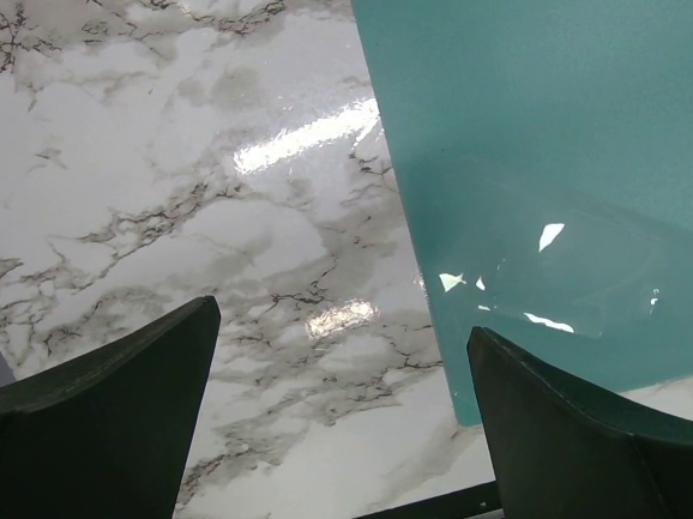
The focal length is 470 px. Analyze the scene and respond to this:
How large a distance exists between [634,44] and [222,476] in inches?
13.60

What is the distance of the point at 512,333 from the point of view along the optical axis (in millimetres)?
271

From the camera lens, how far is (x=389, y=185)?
0.846 ft

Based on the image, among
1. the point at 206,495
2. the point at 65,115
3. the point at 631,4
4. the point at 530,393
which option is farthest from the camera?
the point at 206,495

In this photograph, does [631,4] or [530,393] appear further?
[631,4]

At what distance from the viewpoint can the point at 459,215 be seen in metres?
0.259

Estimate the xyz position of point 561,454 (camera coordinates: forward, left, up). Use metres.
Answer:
(0.080, -0.038, -0.034)

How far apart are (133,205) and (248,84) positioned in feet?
0.310

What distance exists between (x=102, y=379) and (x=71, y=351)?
239 mm

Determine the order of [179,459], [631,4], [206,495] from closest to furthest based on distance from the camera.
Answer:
1. [179,459]
2. [631,4]
3. [206,495]

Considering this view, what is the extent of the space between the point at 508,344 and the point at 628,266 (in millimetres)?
187

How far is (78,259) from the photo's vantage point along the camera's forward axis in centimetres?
27.7

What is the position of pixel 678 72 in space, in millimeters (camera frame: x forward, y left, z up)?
(236, -169, 96)

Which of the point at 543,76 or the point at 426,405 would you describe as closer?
the point at 543,76

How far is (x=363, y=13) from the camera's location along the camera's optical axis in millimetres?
240

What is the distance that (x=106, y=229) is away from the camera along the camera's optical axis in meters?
0.272

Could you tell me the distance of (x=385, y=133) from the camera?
252 millimetres

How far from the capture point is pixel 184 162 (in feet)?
0.859

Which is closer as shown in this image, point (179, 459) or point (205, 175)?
point (179, 459)

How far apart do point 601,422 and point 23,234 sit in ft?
1.015

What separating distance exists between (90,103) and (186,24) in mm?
68

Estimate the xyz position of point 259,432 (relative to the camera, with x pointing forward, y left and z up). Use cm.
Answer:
(29.5, 5.5, -11.0)

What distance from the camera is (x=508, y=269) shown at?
26.3 cm
